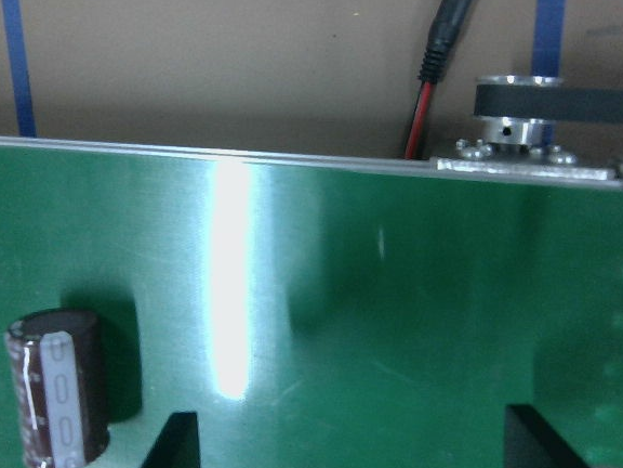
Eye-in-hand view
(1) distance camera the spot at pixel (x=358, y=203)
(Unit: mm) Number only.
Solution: 156
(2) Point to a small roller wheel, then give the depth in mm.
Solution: (x=518, y=132), 160 mm
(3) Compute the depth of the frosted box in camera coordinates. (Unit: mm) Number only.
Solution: Not found
